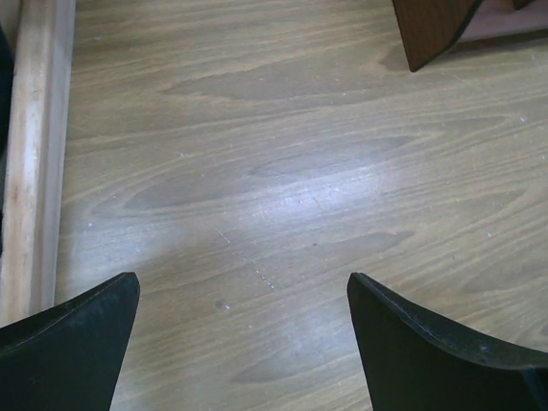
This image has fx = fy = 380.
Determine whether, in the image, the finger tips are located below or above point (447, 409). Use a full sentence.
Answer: The finger tips appear above point (447, 409) in the image.
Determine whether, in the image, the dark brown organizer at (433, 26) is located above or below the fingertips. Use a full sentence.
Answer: In the image, the dark brown organizer at (433, 26) is above the fingertips.
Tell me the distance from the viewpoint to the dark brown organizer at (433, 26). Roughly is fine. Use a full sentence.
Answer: Measured from the camera, the dark brown organizer at (433, 26) is 30cm away.
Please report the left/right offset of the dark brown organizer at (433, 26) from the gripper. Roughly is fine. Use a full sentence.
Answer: The lateral shift required before the jaws line up with the dark brown organizer at (433, 26) is 15cm right.
